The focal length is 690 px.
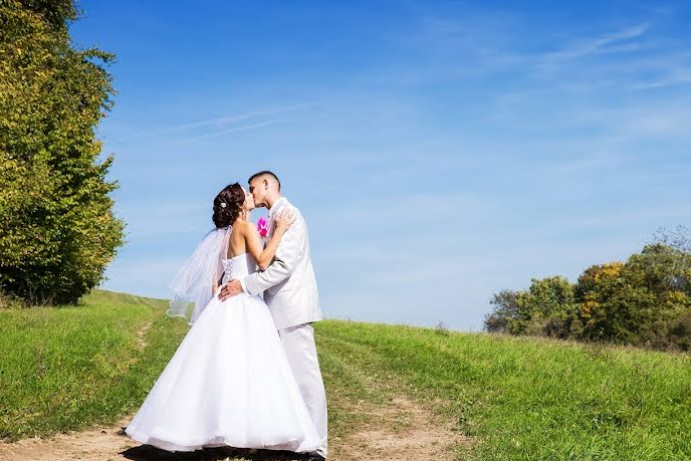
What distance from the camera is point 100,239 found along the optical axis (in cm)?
3921

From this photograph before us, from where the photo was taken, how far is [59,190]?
33.9 m

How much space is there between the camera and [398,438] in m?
9.83

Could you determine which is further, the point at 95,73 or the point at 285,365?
the point at 95,73

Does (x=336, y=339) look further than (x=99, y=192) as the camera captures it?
No

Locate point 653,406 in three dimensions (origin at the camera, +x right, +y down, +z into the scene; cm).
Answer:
(515, 294, 1111)

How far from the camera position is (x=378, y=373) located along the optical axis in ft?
54.1

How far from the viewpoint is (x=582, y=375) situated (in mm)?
13931

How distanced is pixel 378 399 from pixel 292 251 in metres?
5.40

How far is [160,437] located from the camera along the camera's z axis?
322 inches

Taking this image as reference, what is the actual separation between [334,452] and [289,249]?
2.77 m

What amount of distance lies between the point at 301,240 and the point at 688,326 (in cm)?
5904

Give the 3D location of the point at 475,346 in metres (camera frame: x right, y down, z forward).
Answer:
(3.67, 3.26, 19.06)

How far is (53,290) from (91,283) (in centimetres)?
447

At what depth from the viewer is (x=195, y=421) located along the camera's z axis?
27.1 feet

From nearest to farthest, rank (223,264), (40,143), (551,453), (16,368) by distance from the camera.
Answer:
1. (551,453)
2. (223,264)
3. (16,368)
4. (40,143)

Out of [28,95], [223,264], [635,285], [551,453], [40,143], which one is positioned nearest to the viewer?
[551,453]

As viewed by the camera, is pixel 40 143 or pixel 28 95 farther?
pixel 40 143

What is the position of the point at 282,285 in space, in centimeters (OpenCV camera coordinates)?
(-82, 73, 908)

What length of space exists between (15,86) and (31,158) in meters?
8.11

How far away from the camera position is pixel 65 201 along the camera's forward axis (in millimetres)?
32344

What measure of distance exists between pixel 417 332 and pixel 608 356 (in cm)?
875

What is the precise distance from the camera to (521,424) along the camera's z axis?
33.1 feet
